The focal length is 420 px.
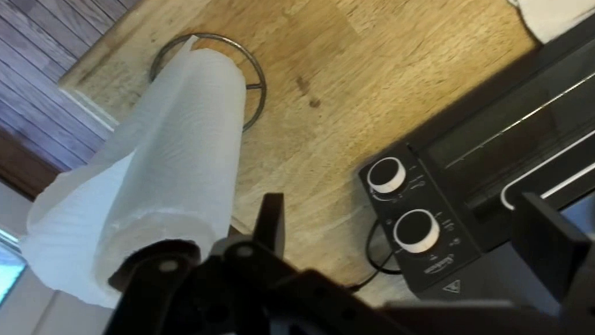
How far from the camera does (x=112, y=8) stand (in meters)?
1.282

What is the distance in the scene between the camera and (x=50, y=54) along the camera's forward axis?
1.340 metres

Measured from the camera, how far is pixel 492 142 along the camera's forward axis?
0.435 metres

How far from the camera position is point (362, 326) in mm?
80

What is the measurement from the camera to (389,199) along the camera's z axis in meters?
0.462

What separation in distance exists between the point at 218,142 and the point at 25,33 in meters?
1.317

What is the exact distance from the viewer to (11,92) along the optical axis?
1395mm

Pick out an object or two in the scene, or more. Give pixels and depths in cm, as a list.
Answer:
- loose sheet (71, 229): 24.5 cm

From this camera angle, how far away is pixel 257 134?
0.513 m

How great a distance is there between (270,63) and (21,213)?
1.440 m

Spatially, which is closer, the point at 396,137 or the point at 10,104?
the point at 396,137

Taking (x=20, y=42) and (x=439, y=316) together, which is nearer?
(x=439, y=316)

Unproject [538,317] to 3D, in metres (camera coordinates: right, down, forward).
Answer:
(0.052, 0.033, 0.090)

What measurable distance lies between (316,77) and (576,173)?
0.275 metres

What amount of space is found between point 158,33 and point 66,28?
3.466ft

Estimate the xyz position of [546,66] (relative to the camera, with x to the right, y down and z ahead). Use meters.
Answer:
(0.268, -0.109, 0.441)

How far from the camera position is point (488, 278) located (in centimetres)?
37.4

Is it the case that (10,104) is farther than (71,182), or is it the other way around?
(10,104)
